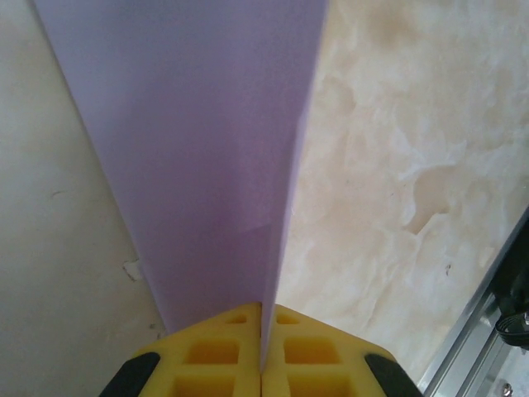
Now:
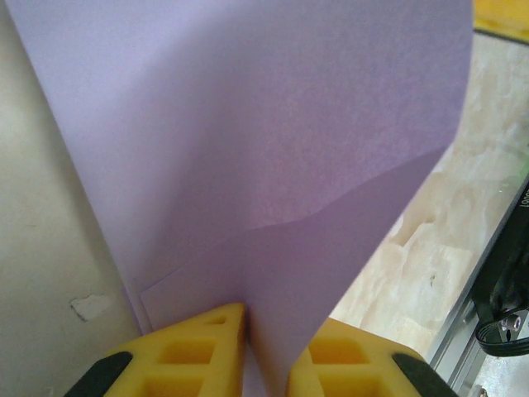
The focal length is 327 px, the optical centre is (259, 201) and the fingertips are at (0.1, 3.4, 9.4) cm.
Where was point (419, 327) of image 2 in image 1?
[435, 314]
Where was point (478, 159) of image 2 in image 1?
[495, 153]
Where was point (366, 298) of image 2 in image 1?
[380, 281]
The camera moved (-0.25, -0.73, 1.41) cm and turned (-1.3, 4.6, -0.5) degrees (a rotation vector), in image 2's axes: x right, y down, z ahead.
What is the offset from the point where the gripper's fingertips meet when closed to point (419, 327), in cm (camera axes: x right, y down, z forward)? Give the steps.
Same point in image 1: (435, 314)
Lens distortion: small
Corrected for the turn = (435, 314) rotated by (1.3, -4.6, 0.5) degrees = (400, 303)
Disparity in y = 303 - 327 = -24 px
Pixels from centre = 303 - 201 = 102 px
Depth = (focal length × move down - pixels from centre × move ahead) / disparity = (327 × (-0.73) - 102 × 1.41) / (-24) = (-238.71 - 143.82) / (-24) = -382.53 / (-24) = 15.9 cm
Right of the camera ≈ 8.0 cm
Down from the camera ≈ 6.2 cm
Offset = (right, down, depth) - fingertips = (8.0, 6.2, 15.9) - (0.1, 3.4, 9.4) = (7.9, 2.8, 6.5) cm
If I closed now, would that point be between the fingertips? no
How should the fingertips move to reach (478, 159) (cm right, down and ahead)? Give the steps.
Same point in image 1: (495, 153)
Lens distortion: small
Corrected for the turn = (495, 153) rotated by (1.3, -4.6, 0.5) degrees = (458, 150)
Disparity in x = 458 - 478 = -20 px
Pixels from centre = 458 - 259 = 199 px
Depth = (focal length × move right - pixels from centre × move ahead) / disparity = (327 × (-0.25) - 199 × 1.41) / (-20) = (-81.75 - 280.59) / (-20) = -362.34 / (-20) = 18.1 cm
Right of the camera ≈ 12.4 cm
Down from the camera ≈ -2.4 cm
Offset = (right, down, depth) - fingertips = (12.4, -2.4, 18.1) - (0.1, 3.4, 9.4) = (12.3, -5.8, 8.7) cm
If I closed now, would that point be between the fingertips? no
